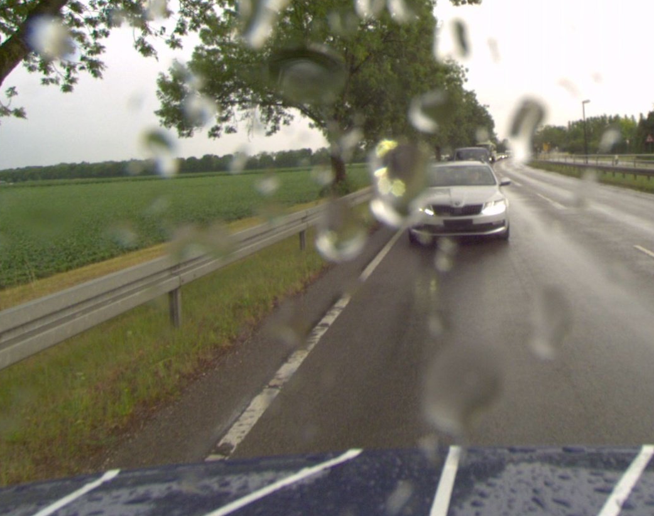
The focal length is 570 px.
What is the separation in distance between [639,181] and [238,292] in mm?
20080

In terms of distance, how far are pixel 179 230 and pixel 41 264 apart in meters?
7.49

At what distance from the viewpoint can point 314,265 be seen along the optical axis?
29.3ft

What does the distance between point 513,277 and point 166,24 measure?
29.5 ft

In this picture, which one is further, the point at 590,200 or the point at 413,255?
the point at 590,200

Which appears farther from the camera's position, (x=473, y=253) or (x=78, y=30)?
(x=78, y=30)

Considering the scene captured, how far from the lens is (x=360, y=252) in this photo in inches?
399

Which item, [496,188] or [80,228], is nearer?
[496,188]

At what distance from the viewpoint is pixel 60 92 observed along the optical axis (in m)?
13.2

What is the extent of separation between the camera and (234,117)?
28.7m

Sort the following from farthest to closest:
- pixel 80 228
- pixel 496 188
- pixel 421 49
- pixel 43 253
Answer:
pixel 80 228 > pixel 421 49 > pixel 43 253 > pixel 496 188

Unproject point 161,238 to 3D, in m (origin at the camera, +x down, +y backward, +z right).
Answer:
(-0.92, -23.93, -5.96)

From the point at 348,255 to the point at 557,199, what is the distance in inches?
451

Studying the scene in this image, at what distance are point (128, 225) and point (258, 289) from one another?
935 inches

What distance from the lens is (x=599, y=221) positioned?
39.9ft

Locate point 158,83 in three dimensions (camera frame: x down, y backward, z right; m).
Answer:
(-7.22, -24.66, -6.64)

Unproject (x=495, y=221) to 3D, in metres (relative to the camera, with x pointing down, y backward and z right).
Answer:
(-0.58, -9.50, 2.91)

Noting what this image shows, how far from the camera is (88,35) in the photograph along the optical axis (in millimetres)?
12783

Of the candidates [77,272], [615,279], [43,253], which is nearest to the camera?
[615,279]

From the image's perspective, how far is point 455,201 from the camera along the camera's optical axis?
9.34 metres

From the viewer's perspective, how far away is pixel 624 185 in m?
22.6

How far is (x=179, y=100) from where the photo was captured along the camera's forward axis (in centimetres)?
2326

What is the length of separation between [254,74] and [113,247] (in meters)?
7.91
